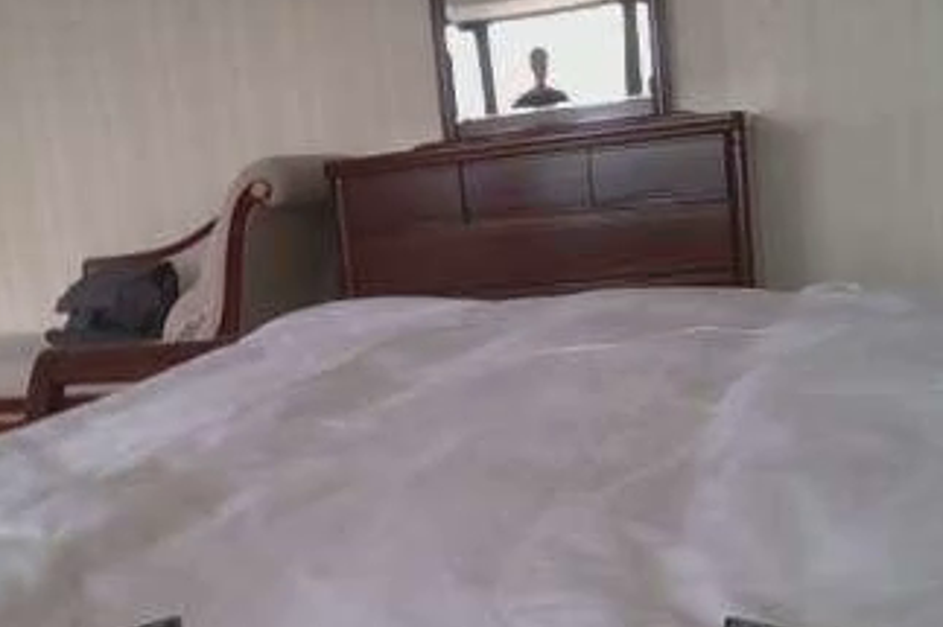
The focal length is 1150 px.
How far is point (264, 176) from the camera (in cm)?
304.4
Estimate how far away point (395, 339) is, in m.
1.25
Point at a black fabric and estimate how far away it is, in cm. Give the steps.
Position in the image: (112, 304)
Opposite edges: (59, 310), (175, 297)
Apparent size = sqrt((175 - 59)**2 + (310 - 297)**2) = 117 px
Physical size ~ 37.8 cm
Depth = focal length * physical size / apparent size = 1150 * 37.8 / 117 = 371.5 cm
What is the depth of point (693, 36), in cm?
328.6
